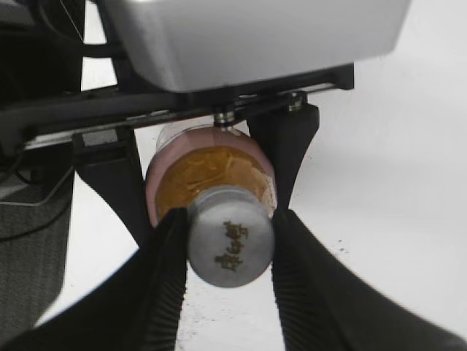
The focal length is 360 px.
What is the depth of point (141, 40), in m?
0.075
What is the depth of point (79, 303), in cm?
7.1
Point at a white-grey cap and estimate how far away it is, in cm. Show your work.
Location: (230, 239)
Opposite edges: (230, 186), (230, 287)
Apparent size = 287 - 186 = 101 px
True size ≈ 3.2 cm
Depth = focal length * true size / apparent size = 360 * 3.2 / 101 = 11.4 cm
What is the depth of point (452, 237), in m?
0.376
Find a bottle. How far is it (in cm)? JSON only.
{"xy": [208, 170], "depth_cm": 14.3}
